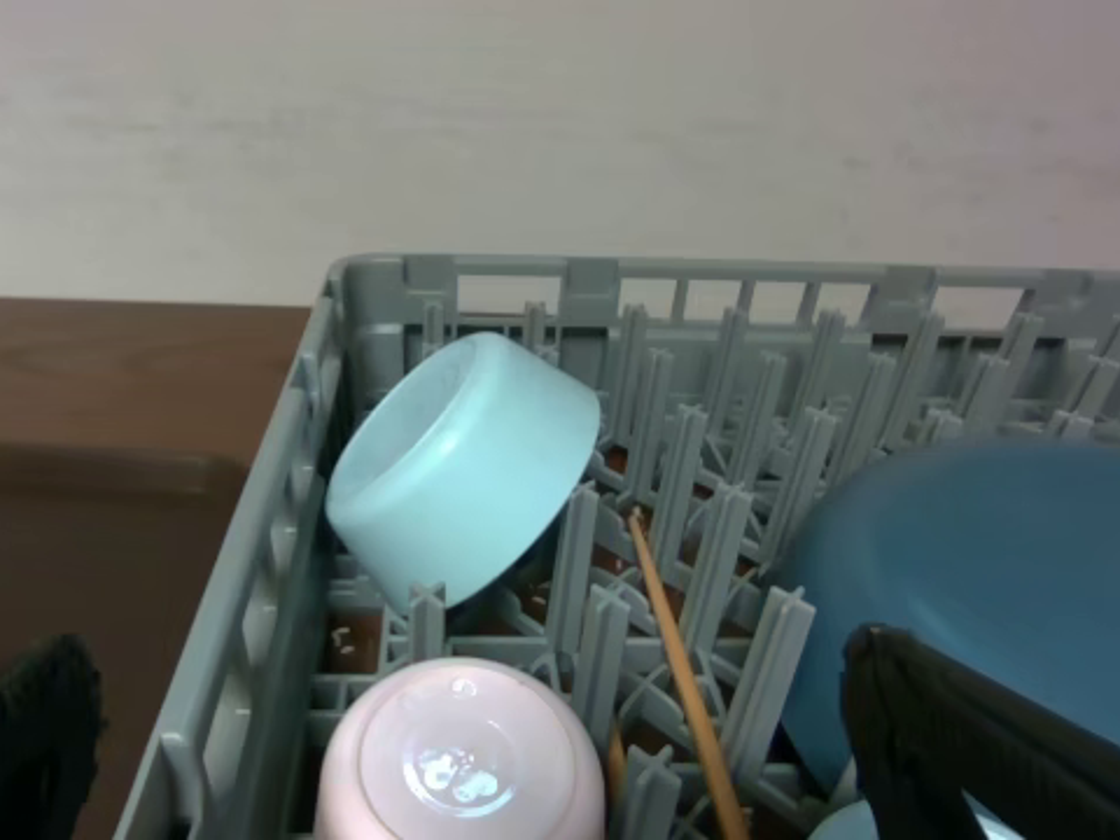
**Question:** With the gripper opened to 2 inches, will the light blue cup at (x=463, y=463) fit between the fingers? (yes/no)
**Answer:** No

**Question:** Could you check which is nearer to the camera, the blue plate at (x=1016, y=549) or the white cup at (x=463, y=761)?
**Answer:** The closer one is the white cup.

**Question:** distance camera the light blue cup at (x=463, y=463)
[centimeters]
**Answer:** Looks like 25.0 centimeters.

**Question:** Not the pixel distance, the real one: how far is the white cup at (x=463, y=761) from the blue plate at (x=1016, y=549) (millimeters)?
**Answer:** That's roughly 187 millimeters.

